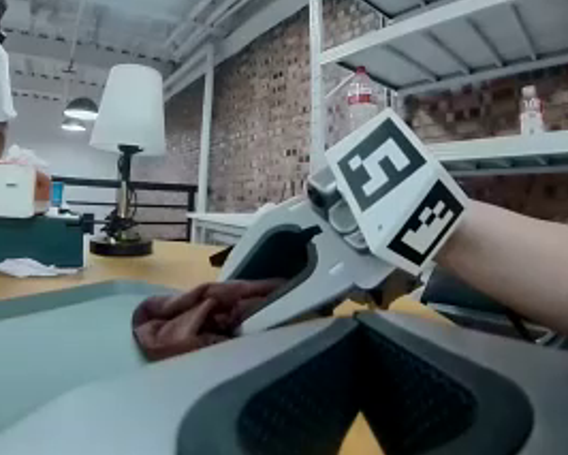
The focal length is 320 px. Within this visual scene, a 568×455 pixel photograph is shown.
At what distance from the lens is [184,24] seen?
2.896 m

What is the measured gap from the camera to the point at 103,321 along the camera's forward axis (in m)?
0.277

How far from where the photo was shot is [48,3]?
248.5cm

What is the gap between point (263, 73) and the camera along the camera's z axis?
2.716 m

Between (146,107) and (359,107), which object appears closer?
(146,107)

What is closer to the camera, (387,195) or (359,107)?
(387,195)

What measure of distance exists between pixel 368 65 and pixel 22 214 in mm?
1166

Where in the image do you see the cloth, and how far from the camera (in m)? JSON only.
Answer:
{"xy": [197, 315], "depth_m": 0.226}

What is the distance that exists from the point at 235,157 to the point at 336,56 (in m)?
2.123

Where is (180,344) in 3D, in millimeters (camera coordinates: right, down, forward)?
(-69, 83, 214)

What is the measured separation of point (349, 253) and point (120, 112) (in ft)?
1.790

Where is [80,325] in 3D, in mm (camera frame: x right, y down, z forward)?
(-180, 96, 259)

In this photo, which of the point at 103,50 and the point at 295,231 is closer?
the point at 295,231

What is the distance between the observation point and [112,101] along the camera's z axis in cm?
54.9

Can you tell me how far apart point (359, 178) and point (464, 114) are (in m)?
1.315

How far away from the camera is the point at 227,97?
315.0 cm

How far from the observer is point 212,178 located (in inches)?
130.50

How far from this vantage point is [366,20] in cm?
176.2
